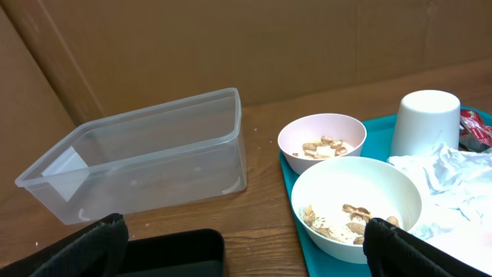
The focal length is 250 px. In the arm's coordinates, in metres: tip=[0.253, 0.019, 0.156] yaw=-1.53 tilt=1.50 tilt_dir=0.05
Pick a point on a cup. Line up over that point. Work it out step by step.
Cup: pixel (424, 121)
Going straight down, the gripper lands: below the picture
Offset right in the picture ≈ 0.188 m
Offset up in the picture ≈ 0.186 m
Picture right, in the arm's axes = (cos(yaw), sin(yaw)) = (cos(-1.53), sin(-1.53)) = (0.041, -0.999)
Picture up, in the arm's axes = (-sin(yaw), cos(yaw)) = (0.999, 0.041)
Move = offset right × picture right + offset up × picture up = 0.188 × (0.041, -0.999) + 0.186 × (0.999, 0.041) = (0.194, -0.180) m
Goal = tip + move = (0.253, 0.019) + (0.194, -0.180) = (0.447, -0.161) m
Length of the move = √(0.194² + (-0.180)²) = 0.265 m
Lined up before moving (within 0.02 m)? 0.265 ≥ 0.02, so no
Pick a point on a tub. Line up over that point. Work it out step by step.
Tub: pixel (147, 157)
Going straight down, the gripper lands: below the picture
Offset right in the picture ≈ -0.142 m
Offset up in the picture ≈ 0.193 m
Picture right, in the arm's axes = (cos(yaw), sin(yaw)) = (cos(-1.53), sin(-1.53)) = (0.041, -0.999)
Picture up, in the arm's axes = (-sin(yaw), cos(yaw)) = (0.999, 0.041)
Move = offset right × picture right + offset up × picture up = -0.142 × (0.041, -0.999) + 0.193 × (0.999, 0.041) = (0.187, 0.150) m
Goal = tip + move = (0.253, 0.019) + (0.187, 0.150) = (0.440, 0.169) m
Length of the move = √(0.187² + 0.150²) = 0.240 m
Lined up before moving (within 0.02 m)? 0.240 ≥ 0.02, so no
